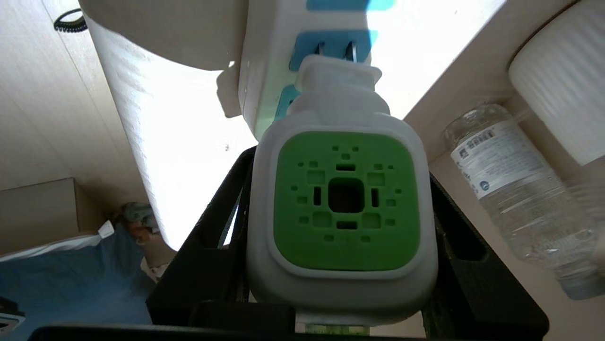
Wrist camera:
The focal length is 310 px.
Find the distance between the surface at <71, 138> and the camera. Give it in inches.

43.7 in

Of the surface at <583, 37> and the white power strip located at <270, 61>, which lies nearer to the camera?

the white power strip located at <270, 61>

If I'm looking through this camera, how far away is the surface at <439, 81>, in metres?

0.230 m

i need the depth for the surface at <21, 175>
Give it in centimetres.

118.3 cm

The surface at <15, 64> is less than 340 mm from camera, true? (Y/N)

N

